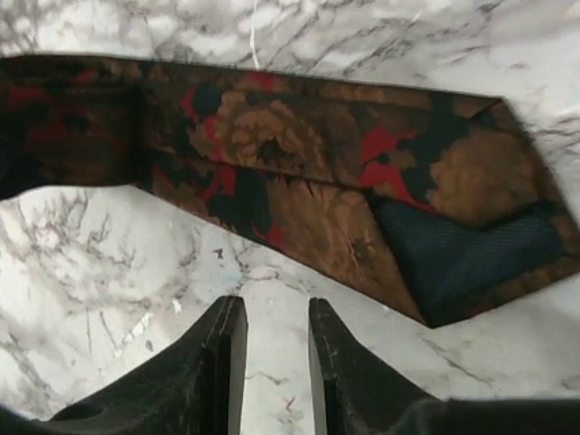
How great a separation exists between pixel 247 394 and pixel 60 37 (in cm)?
24.8

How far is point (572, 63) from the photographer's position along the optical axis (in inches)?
6.19

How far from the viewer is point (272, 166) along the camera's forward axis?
0.221 metres

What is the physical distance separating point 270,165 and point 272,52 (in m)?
0.049

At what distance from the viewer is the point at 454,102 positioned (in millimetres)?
175

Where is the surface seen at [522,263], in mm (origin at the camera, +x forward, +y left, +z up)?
(167, -74, -14)

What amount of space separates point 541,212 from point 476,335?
48mm

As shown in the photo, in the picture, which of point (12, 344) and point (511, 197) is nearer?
point (511, 197)

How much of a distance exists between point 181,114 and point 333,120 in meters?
0.088

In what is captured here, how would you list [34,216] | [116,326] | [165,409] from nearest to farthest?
1. [165,409]
2. [116,326]
3. [34,216]

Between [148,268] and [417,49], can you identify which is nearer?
[417,49]

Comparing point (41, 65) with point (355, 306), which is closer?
point (355, 306)

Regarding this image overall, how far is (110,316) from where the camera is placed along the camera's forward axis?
1.071 feet

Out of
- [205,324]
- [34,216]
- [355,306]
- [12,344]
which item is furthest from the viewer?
[12,344]

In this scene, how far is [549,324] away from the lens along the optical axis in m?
0.166

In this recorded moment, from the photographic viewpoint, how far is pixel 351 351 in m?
0.099

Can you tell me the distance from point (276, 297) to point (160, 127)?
0.103 meters

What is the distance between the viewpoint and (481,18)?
173 mm

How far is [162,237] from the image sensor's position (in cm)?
28.7

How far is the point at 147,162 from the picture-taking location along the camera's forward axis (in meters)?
0.283

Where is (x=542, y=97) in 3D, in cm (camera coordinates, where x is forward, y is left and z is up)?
(16.3, -7.7, 3.7)

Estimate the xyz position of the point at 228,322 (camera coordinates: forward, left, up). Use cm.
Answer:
(12.1, 1.4, -2.4)

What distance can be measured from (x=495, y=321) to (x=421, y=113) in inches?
2.91
